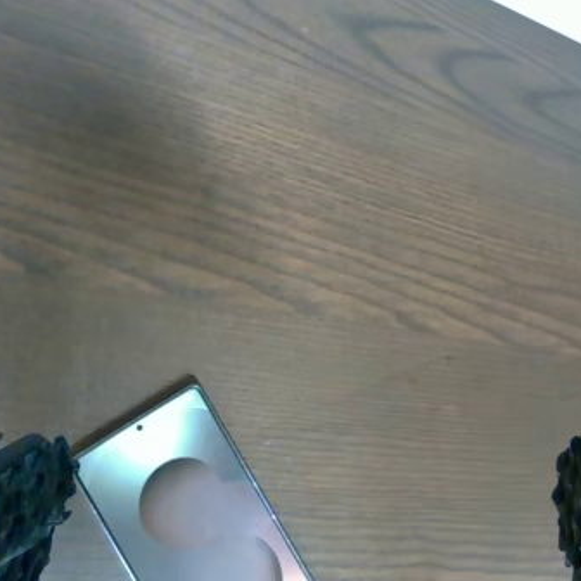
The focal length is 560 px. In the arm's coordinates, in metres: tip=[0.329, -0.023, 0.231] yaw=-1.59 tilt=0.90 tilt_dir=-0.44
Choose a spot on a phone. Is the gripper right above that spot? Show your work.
Phone: at (170, 488)
Going straight down, the gripper lands at: (106, 464)
Gap right in the picture: about 0.034 m
Gap up in the picture: about -0.012 m
Picture right, in the arm's axes = (cos(yaw), sin(yaw)) = (cos(-1.59), sin(-1.59)) = (-0.019, -1.000)
Picture up, in the arm's axes = (-sin(yaw), cos(yaw)) = (1.000, -0.019)
Move = gap right * picture right + gap up * picture up = 0.034 * (-0.019, -1.000) + (-0.012) * (1.000, -0.019) = (-0.013, -0.034) m
Goal = tip + move = (0.329, -0.023) + (-0.013, -0.034) = (0.316, -0.057) m
Distance to move = sqrt((-0.013)^2 + (-0.034)^2) = 0.036 m
Lined up (within 0.02 m)? 0.036 >= 0.02, so no
